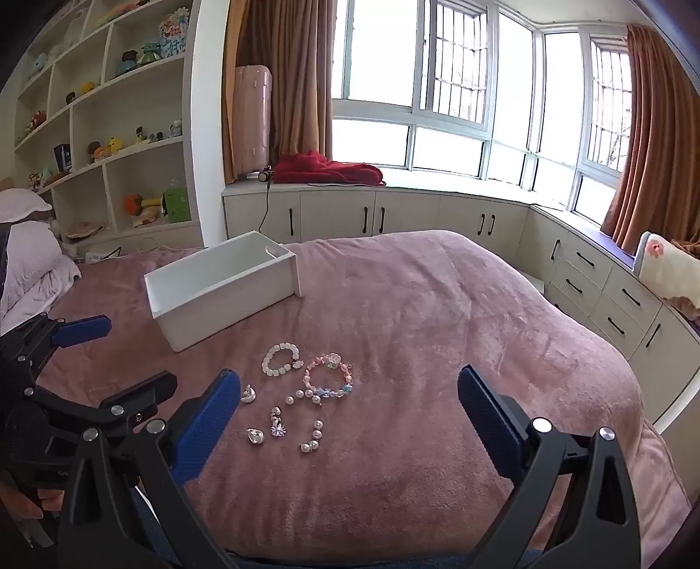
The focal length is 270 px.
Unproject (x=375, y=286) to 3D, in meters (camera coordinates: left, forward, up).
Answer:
(-0.057, 0.583, 0.011)

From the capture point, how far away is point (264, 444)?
0.947ft

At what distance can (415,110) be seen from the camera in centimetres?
149.0

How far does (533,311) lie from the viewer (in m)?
0.471

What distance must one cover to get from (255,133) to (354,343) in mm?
1162

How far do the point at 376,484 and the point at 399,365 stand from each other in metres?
0.201

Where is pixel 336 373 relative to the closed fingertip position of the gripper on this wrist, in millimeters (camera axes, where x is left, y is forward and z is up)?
(20, 263, -87)

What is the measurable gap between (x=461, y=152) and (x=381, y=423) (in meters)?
2.080

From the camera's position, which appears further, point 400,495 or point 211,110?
point 211,110

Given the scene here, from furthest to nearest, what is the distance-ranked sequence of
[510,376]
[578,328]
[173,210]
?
[173,210]
[578,328]
[510,376]

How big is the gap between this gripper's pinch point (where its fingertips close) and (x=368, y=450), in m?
0.212

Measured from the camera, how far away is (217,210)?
0.991 meters

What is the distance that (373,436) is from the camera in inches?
11.62

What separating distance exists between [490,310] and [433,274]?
16.8 centimetres

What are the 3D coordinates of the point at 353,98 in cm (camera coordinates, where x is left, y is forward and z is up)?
(-2.5, 142.6, 125.2)

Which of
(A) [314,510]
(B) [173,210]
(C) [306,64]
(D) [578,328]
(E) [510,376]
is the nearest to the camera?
(A) [314,510]

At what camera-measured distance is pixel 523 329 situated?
0.432 m

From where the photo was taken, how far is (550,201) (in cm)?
165.3

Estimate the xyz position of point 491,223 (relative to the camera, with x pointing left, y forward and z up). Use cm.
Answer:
(-83.6, 139.4, 39.7)

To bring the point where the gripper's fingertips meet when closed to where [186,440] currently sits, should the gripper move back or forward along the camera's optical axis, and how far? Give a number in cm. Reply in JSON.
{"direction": "back", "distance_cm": 6.5}

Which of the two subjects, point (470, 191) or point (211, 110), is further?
point (470, 191)

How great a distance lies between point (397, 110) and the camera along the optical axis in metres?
1.484

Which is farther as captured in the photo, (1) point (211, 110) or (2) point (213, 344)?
(1) point (211, 110)

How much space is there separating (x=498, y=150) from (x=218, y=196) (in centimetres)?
210.7

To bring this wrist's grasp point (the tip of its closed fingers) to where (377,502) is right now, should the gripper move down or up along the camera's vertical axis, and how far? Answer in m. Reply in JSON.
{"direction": "down", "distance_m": 0.179}

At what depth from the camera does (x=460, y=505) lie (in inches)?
7.62

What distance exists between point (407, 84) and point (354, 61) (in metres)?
0.397
